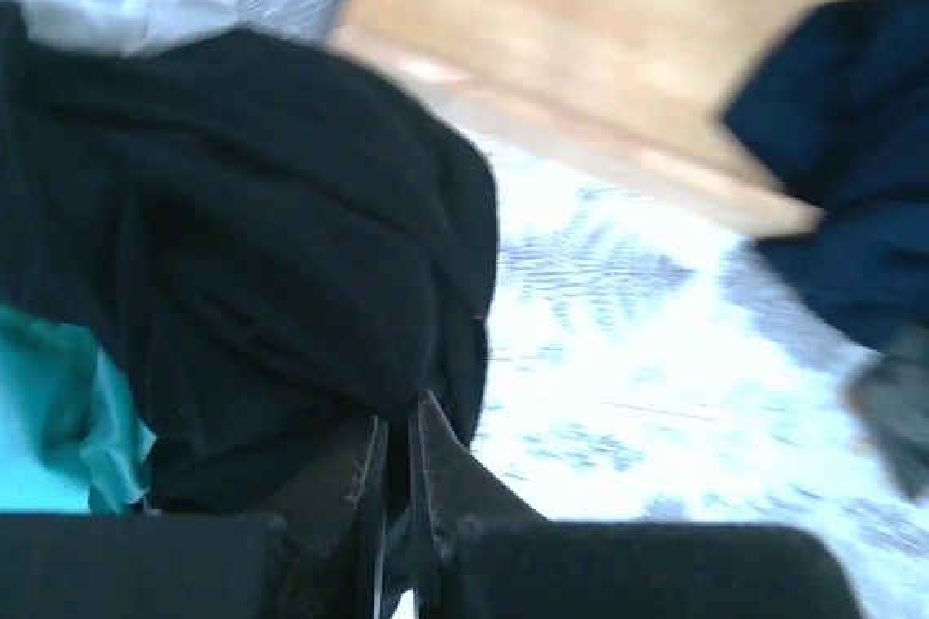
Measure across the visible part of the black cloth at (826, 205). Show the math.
Physical span ≈ 24.5 cm
Opposite edges: (826, 5), (826, 321)
Apparent span = 321 - 5 = 316 px
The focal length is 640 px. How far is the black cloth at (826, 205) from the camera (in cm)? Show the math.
Depth = focal length * physical span / apparent span = 640 * 24.5 / 316 = 49.6 cm
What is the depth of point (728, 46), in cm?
48.0
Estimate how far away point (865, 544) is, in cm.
50.1
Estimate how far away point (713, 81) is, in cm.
47.7
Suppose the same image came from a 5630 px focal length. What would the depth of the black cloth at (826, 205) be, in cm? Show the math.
Depth = focal length * physical span / apparent span = 5630 * 24.5 / 316 = 436.5 cm
